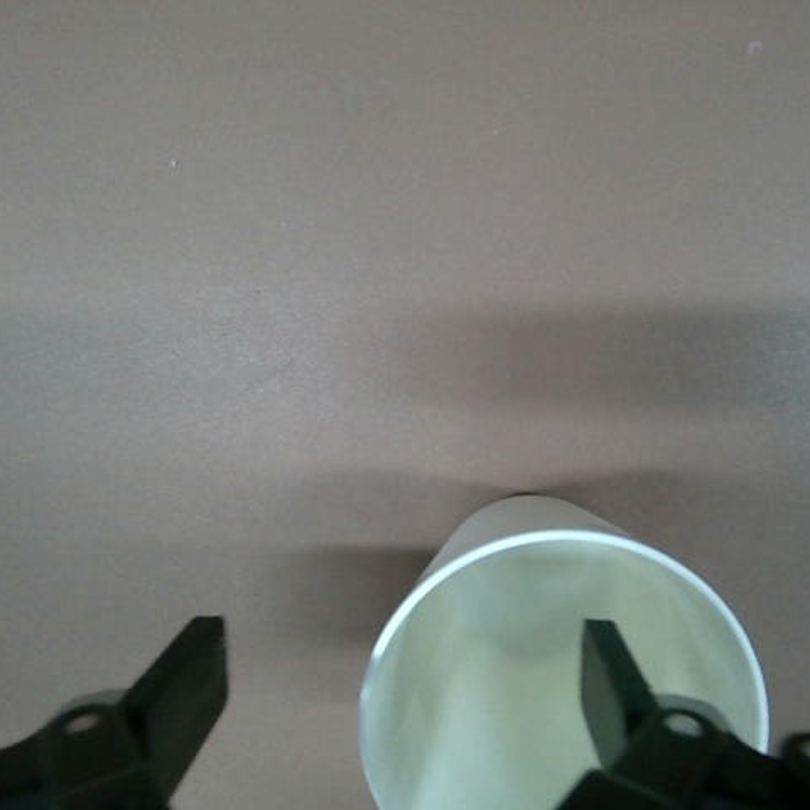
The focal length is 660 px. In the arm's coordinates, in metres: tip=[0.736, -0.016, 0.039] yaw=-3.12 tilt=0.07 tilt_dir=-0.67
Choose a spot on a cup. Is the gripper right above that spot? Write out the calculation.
Cup: pixel (469, 696)
Where the gripper would land: (403, 659)
Gap right in the image ≈ 0.017 m
Gap up in the image ≈ -0.018 m
Image right, in the arm's axes = (cos(yaw), sin(yaw)) = (cos(-3.12), sin(-3.12)) = (-1.000, -0.022)
Image up, in the arm's axes = (-sin(yaw), cos(yaw)) = (0.022, -1.000)
Move = gap right · image right + gap up · image up = 0.017 · (-1.000, -0.022) + (-0.018) · (0.022, -1.000) = (-0.017, 0.018) m
Target = tip + move = (0.736, -0.016) + (-0.017, 0.018) = (0.719, 0.002) m
Length of the move = √((-0.017)² + 0.018²) = 0.025 m
Lined up (within 0.02 m)? 0.025 ≥ 0.02, so no
